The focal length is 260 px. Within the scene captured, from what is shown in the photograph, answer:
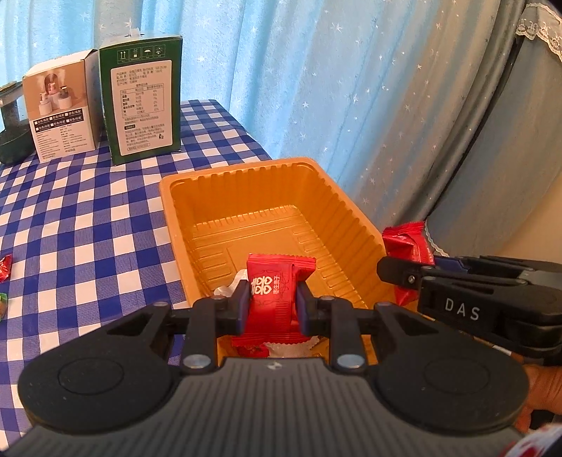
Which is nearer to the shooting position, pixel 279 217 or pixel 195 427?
pixel 195 427

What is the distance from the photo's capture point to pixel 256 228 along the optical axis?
0.339 m

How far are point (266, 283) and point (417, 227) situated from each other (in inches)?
4.93

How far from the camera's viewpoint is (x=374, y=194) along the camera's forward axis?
112.8 centimetres

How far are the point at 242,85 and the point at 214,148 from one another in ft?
1.151

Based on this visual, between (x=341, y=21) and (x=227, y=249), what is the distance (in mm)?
669

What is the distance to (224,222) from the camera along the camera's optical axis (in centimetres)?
33.5

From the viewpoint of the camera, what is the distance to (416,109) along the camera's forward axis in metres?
0.828

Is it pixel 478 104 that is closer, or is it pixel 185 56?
pixel 185 56

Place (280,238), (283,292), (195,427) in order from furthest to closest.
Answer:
(280,238)
(283,292)
(195,427)

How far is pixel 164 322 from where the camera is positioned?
0.081 metres

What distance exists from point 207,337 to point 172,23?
0.734 metres

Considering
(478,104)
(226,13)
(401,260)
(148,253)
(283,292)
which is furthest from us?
(478,104)

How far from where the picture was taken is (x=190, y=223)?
314mm

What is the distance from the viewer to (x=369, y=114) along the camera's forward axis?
2.732ft

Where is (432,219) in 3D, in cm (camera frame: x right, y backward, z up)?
(72.8, -104.1, 1.2)

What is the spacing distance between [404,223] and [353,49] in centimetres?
87.3

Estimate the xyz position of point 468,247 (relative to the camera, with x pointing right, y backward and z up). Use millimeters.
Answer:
(820, -877, -105)

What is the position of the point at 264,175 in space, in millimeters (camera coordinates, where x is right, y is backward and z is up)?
(-12, -337, 61)

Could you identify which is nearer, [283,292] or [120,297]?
[283,292]

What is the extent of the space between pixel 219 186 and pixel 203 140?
0.659 ft

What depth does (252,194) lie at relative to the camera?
34.2 centimetres

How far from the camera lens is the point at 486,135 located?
0.718m
